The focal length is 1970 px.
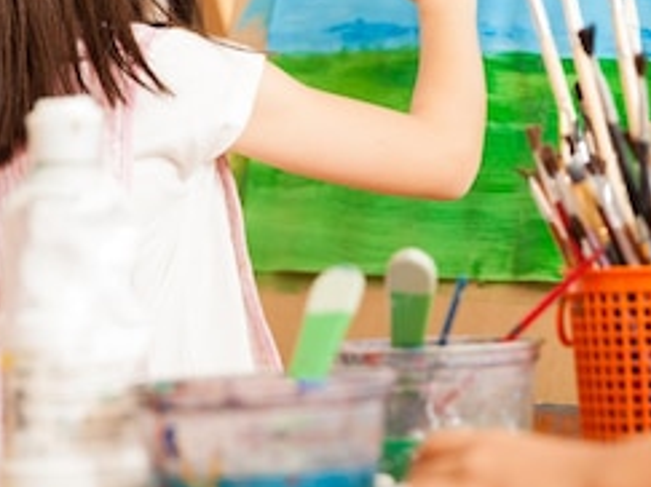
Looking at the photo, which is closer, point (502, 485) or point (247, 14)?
point (502, 485)

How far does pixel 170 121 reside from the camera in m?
1.34

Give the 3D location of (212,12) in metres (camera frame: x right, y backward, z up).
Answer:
(-0.12, -2.20, 0.26)

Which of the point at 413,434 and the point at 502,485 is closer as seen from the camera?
the point at 502,485

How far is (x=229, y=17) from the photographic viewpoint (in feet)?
7.41

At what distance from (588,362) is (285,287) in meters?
0.68

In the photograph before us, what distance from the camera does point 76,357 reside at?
918 mm

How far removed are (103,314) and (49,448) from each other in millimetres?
66

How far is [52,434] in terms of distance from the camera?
0.92 m

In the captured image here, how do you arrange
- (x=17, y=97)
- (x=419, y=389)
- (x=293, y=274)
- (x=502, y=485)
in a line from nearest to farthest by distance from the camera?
1. (x=502, y=485)
2. (x=419, y=389)
3. (x=17, y=97)
4. (x=293, y=274)

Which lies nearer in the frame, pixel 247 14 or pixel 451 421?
pixel 451 421

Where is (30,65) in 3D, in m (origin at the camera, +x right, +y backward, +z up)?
(-0.20, -1.33, 0.12)

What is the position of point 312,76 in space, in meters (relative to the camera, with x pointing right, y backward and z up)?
(-0.01, -1.83, 0.16)

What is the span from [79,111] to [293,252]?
853 mm

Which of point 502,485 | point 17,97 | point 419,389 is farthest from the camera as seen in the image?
point 17,97

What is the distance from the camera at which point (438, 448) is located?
0.92 meters

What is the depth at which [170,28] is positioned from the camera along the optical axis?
1.38 m

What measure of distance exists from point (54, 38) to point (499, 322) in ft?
1.67

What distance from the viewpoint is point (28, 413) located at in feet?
3.03

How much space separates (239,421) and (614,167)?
1.31ft

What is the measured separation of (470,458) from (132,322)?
18 cm

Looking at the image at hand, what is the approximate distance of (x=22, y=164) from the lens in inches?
52.8

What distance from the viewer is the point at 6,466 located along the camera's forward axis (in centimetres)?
93
